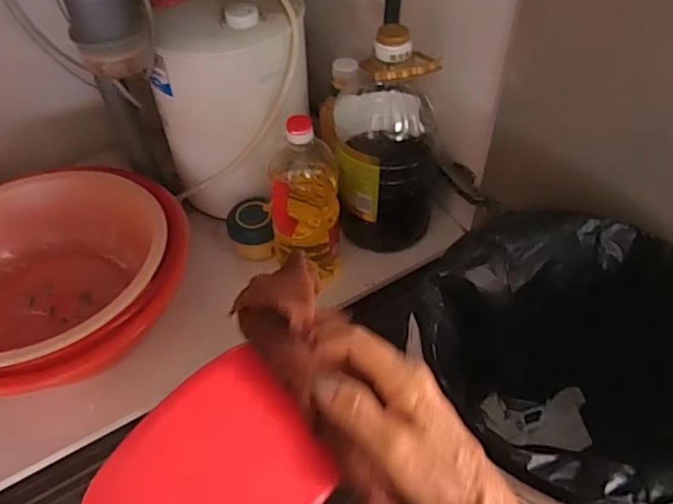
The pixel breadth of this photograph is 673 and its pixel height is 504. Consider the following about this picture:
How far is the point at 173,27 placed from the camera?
0.720m

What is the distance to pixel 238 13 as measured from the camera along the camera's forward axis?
0.732 meters

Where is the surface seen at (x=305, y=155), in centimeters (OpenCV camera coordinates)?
(-4.2, -12.9, 73.7)

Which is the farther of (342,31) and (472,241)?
(342,31)

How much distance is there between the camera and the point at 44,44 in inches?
35.07

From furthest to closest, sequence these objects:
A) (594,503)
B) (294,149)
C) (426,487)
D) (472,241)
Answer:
(294,149), (472,241), (594,503), (426,487)

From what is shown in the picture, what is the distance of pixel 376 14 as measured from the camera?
82.1cm

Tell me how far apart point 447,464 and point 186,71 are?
0.627 metres

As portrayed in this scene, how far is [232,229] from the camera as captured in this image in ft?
2.909

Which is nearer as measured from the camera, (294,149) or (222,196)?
(294,149)

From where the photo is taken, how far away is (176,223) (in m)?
0.753

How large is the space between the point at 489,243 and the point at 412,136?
24.8 cm

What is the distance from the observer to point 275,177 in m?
0.734

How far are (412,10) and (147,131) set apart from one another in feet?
1.558

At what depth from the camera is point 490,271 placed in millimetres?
553

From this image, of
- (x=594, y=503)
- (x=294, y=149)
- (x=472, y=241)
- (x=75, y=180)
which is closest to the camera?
(x=594, y=503)

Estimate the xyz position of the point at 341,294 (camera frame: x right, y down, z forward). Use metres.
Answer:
(0.007, 0.065, 0.892)

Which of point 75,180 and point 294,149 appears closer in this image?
point 294,149

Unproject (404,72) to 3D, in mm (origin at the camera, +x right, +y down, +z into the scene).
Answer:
(81, -217, 664)

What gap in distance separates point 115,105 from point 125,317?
39.9 centimetres

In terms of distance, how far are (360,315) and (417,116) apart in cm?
31.7

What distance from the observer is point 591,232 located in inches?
23.24

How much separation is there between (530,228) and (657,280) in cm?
12.7
